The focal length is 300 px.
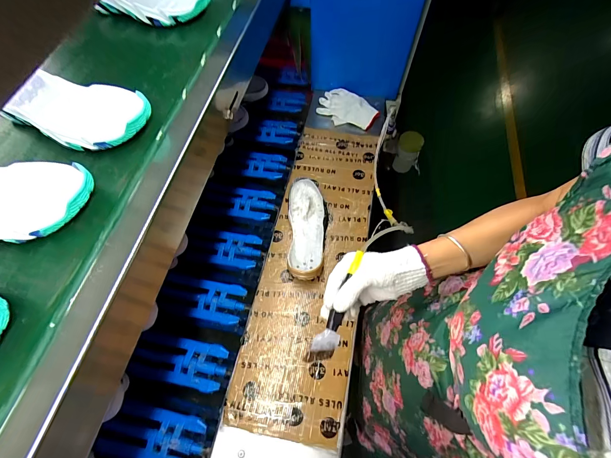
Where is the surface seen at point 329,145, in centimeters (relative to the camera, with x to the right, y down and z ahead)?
(7.4, -25.3, 89.5)

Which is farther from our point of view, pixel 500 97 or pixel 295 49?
pixel 500 97

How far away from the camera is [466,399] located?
0.787 feet

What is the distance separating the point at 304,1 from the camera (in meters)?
0.812

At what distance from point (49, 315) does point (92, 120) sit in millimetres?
241

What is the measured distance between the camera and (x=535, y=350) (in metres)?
0.196

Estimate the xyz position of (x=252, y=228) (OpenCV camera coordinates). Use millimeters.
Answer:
(-183, -3, 1027)

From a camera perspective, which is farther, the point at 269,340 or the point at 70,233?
the point at 269,340

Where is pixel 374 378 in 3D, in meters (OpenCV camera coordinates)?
(0.122, 0.262, 0.520)

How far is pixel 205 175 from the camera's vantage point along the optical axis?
0.869 metres

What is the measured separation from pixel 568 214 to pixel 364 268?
237 millimetres

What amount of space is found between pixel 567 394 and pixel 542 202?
307 millimetres

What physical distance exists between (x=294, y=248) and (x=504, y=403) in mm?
535

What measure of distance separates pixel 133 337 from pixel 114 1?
653mm

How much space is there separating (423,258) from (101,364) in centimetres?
66.4

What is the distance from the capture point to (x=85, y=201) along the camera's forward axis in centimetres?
32.6

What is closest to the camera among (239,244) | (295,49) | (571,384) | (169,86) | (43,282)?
(571,384)

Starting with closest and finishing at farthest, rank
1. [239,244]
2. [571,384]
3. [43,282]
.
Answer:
[571,384]
[43,282]
[239,244]

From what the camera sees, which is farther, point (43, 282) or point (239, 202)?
point (239, 202)

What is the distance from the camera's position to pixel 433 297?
1.554ft

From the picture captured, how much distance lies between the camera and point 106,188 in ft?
1.183

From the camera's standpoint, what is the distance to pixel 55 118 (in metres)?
0.385

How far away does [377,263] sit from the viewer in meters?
0.421
